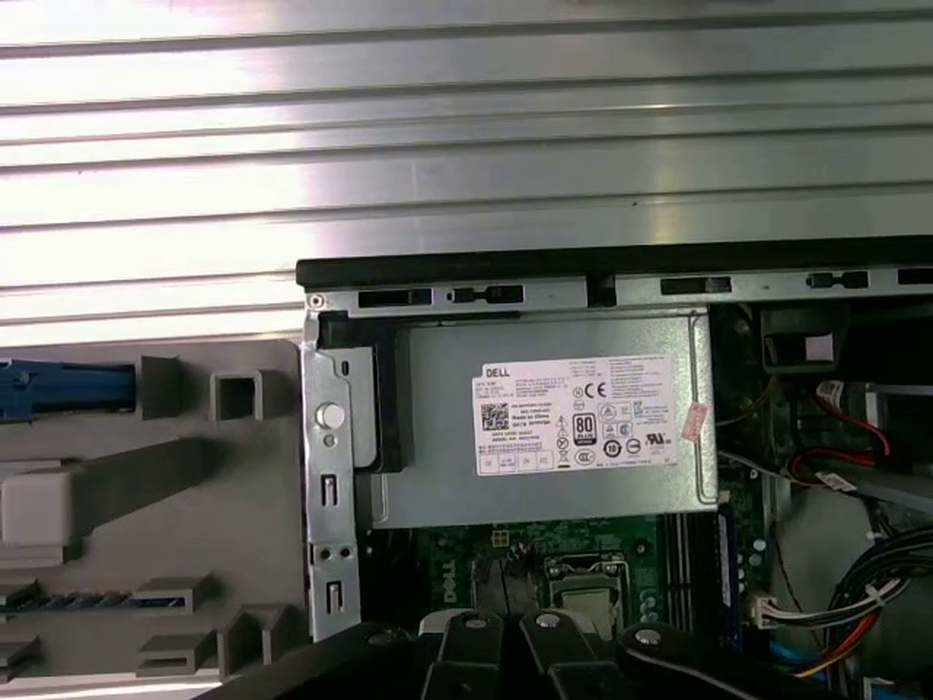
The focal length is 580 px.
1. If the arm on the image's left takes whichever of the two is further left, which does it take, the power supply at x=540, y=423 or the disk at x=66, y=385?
the disk
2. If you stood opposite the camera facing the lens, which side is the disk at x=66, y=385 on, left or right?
right
